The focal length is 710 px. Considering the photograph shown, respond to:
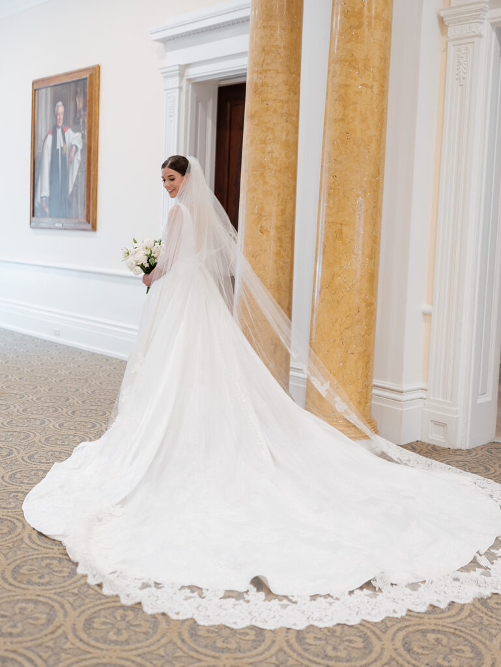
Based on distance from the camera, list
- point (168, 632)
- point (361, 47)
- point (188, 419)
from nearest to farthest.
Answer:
point (168, 632) < point (188, 419) < point (361, 47)

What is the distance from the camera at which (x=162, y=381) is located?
375 cm

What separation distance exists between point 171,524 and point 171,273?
1.52m

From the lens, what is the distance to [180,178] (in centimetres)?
402

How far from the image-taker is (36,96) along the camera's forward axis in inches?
359

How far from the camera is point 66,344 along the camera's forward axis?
8.84 m

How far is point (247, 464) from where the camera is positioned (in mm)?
3443

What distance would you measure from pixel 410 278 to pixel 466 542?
2250 mm

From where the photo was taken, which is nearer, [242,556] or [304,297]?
[242,556]

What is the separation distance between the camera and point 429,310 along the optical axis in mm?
4984

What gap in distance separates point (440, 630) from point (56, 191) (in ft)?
25.1

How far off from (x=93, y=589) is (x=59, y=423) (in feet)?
8.62

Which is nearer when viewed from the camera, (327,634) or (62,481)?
(327,634)

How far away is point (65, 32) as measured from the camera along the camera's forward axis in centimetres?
866

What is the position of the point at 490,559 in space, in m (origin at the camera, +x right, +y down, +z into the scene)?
(1.03, 0.97, 3.01)

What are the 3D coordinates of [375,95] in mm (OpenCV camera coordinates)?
(782, -1490, 4414)

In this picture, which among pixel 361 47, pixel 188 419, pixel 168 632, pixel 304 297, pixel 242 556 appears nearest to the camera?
pixel 168 632

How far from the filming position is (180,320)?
3900 mm

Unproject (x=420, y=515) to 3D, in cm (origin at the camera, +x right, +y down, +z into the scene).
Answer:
(77, 83, 321)

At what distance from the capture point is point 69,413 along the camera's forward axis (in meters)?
5.43

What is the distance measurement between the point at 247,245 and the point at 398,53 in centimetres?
166

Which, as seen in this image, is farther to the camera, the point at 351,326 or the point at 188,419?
the point at 351,326

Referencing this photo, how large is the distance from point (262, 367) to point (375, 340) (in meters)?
1.46
